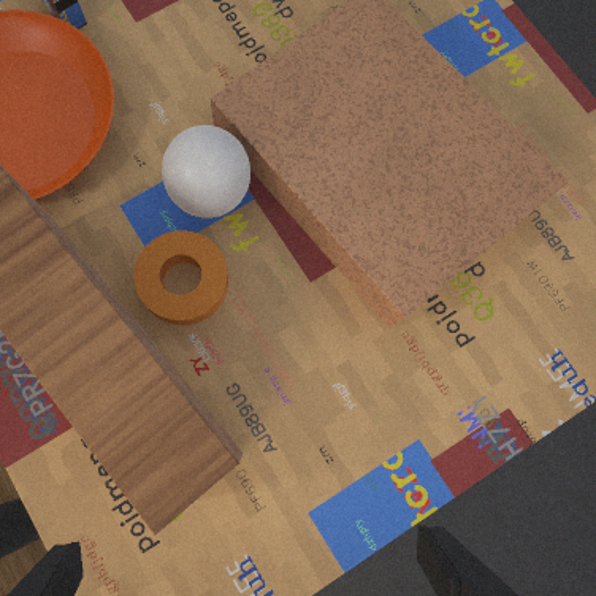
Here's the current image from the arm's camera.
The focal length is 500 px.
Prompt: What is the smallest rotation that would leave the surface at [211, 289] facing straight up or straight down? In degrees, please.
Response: 1

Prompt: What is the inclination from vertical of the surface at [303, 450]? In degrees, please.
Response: 90

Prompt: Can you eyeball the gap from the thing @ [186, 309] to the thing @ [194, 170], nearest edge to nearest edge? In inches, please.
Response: 0.5

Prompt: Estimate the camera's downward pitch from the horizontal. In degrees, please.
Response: 74

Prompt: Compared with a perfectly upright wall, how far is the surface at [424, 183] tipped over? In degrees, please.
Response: 90

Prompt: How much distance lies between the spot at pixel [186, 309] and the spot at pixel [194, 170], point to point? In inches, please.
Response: 3.9

